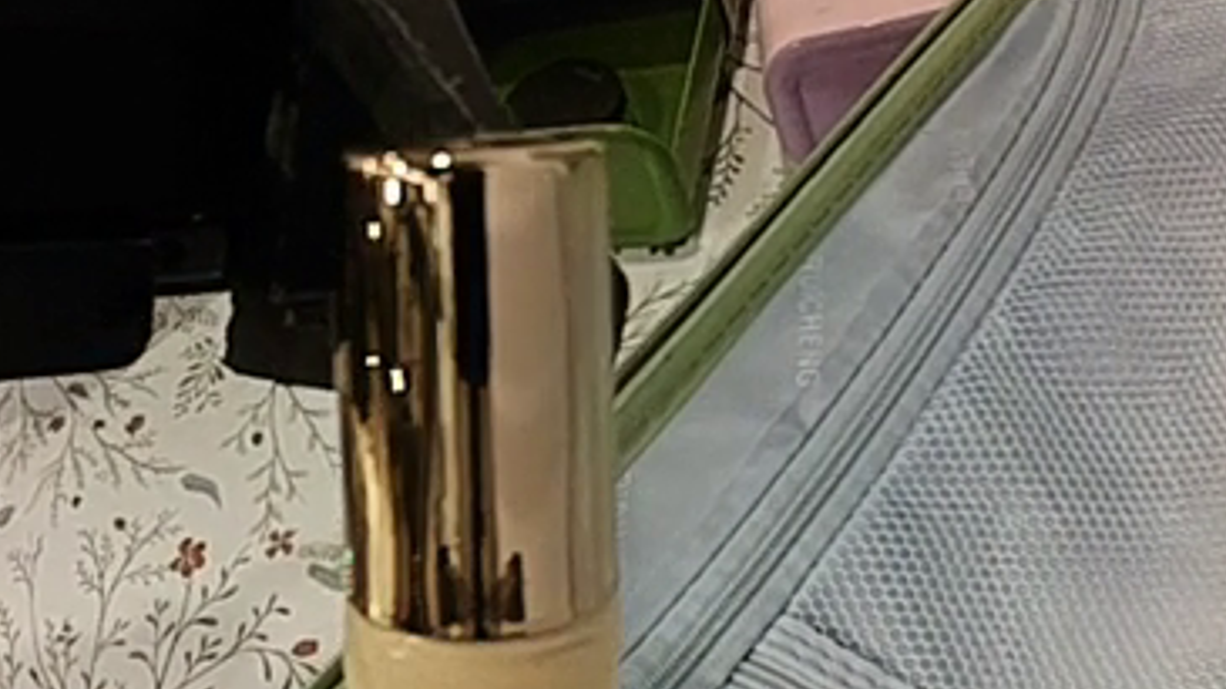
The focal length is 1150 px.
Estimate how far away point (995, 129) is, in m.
0.326
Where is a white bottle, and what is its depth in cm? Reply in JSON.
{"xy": [475, 347], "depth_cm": 6.2}
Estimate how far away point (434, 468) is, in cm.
6.3
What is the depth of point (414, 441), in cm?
6.3
